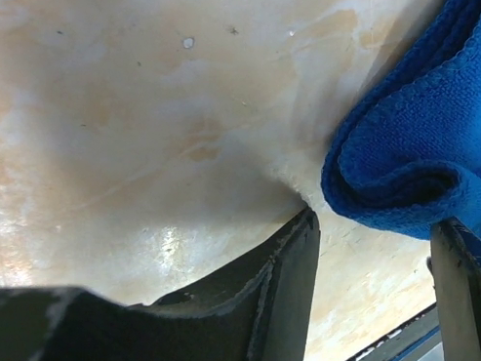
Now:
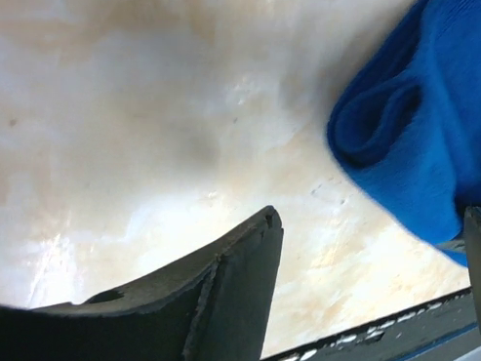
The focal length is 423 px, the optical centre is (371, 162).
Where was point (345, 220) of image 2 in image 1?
hidden
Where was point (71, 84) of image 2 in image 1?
out of view
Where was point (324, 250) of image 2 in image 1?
hidden
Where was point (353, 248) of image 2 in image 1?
hidden
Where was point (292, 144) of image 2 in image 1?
hidden
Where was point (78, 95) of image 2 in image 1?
out of view
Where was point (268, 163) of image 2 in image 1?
hidden
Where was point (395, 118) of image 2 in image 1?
moved
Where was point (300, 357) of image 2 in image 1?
out of view
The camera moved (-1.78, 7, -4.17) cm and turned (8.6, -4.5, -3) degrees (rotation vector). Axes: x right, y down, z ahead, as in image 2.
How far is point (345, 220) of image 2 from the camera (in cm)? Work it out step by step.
Same point in image 1: hidden, so can't triangulate
Depth ≈ 22.4 cm
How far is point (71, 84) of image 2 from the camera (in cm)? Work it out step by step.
Same point in image 1: out of view, so can't triangulate
Depth ≈ 11.8 cm
